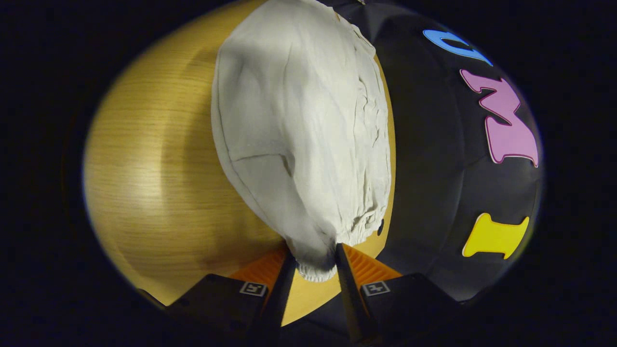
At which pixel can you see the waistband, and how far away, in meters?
(315, 268), 0.114 meters

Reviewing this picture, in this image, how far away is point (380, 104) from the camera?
28.7cm

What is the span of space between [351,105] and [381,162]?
0.470ft

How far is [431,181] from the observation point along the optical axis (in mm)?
358

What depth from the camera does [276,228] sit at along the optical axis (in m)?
0.104

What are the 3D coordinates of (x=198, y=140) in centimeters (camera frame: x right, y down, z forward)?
(-6.5, -2.5, 7.1)

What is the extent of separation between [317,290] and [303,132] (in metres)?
0.235

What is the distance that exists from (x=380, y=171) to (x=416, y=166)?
0.247 m

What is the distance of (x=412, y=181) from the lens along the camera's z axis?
0.411 metres

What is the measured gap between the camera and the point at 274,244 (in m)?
0.115

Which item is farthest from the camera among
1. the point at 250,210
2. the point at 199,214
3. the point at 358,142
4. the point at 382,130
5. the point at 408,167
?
the point at 408,167

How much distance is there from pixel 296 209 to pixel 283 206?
0.010 m

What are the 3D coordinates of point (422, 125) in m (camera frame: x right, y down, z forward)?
(0.362, -0.188, 0.368)

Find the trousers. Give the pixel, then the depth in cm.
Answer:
(299, 120), 11.1 cm

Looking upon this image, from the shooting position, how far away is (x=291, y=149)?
108mm

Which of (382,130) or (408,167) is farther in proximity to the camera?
(408,167)

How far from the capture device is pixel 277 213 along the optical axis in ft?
0.334

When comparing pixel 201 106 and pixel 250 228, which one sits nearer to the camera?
pixel 201 106

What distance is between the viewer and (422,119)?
1.203 feet
